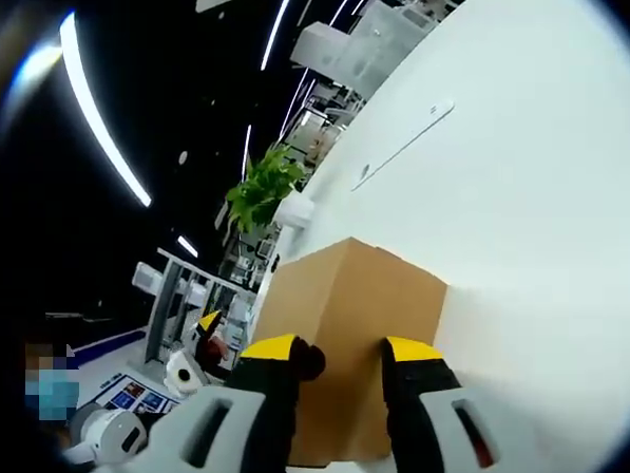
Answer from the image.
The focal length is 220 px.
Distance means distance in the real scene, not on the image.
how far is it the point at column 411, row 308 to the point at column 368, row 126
Around 25.6 in.

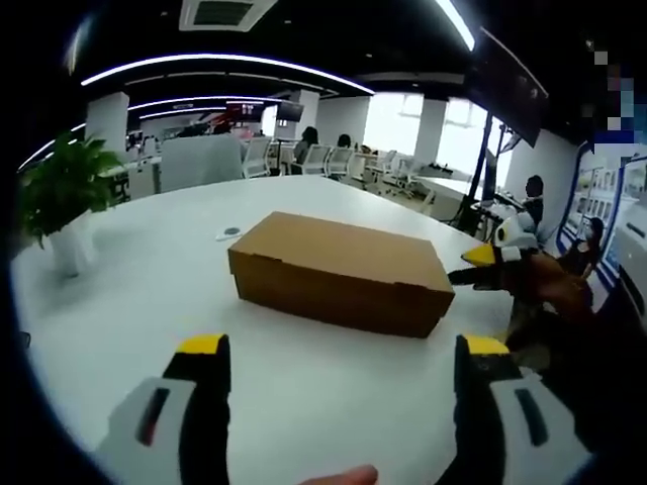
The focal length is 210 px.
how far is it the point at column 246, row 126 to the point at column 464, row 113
Around 172.2 in.

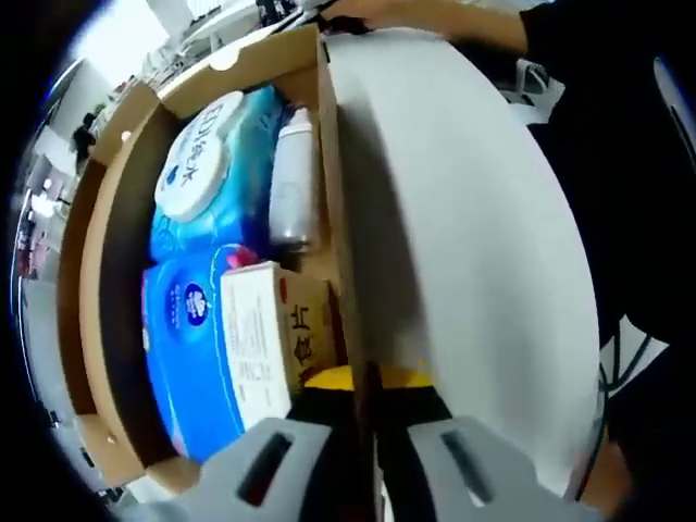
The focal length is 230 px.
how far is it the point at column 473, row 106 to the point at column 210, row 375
Around 11.7 in.

